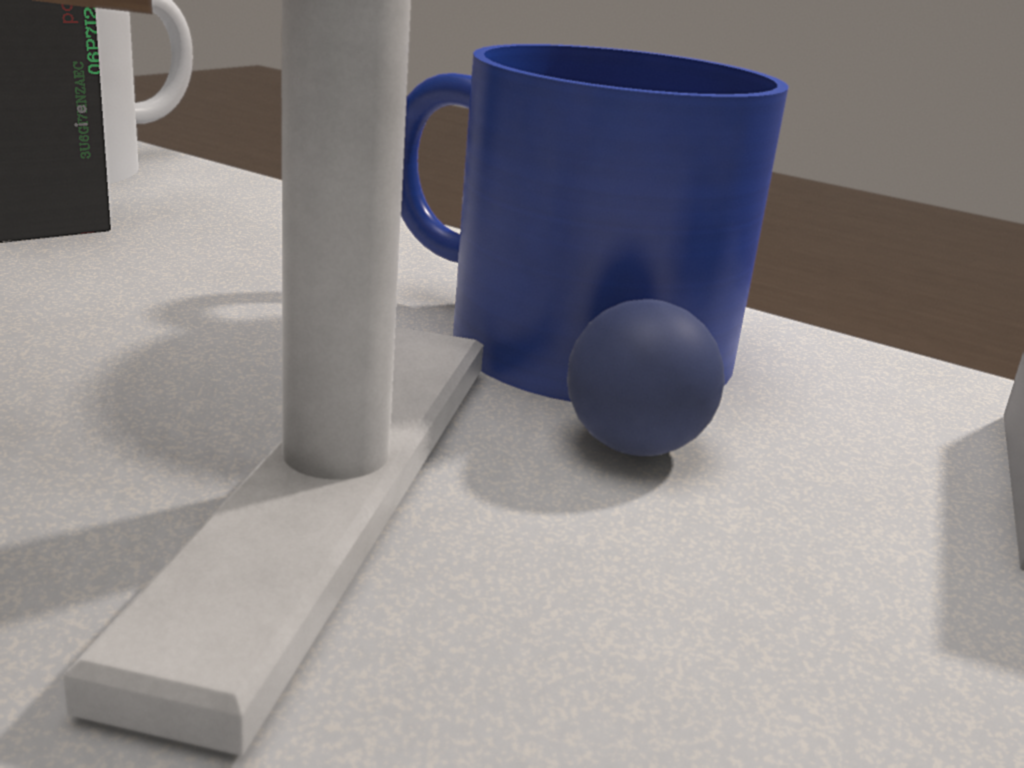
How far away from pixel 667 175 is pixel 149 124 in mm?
4601

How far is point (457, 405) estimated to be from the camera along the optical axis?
0.281 metres

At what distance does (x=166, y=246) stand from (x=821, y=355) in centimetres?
23.9

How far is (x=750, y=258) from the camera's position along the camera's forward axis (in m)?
0.301

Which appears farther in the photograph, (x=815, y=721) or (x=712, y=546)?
(x=712, y=546)

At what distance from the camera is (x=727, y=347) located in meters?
0.308

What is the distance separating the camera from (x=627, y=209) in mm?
272

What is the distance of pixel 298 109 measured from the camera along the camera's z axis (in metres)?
0.192

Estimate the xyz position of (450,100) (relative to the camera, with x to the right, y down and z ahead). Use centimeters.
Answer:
(-1.9, -8.9, 32.9)

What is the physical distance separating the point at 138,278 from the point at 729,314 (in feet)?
0.651

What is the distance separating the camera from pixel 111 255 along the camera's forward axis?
0.374 meters

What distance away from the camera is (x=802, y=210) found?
13.472 feet

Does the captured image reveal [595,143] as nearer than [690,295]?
Yes

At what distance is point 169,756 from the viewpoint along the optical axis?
0.164 meters

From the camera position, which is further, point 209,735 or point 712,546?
point 712,546

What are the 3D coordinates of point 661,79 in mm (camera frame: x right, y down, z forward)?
(49, -99, 340)

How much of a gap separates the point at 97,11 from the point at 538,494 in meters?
0.312
